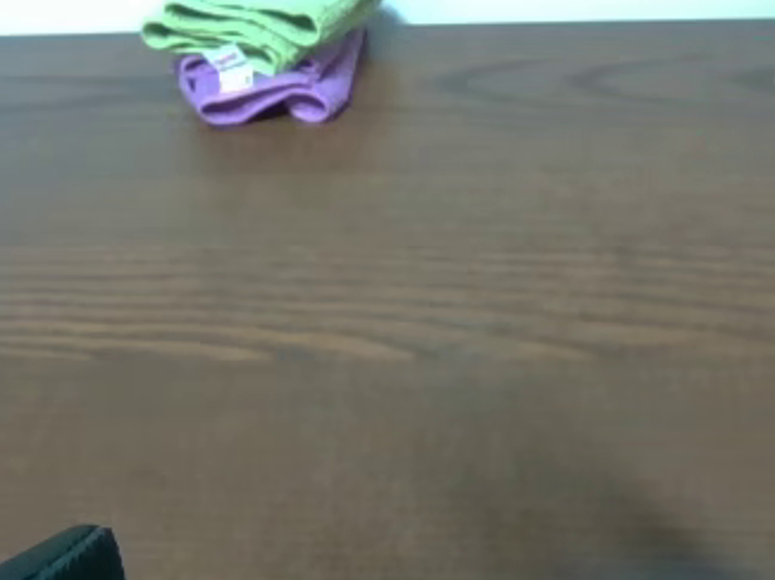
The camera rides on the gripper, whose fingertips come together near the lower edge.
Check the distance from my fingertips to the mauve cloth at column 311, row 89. The gap between the jaw tips and the mauve cloth at column 311, row 89 is about 0.410 metres.
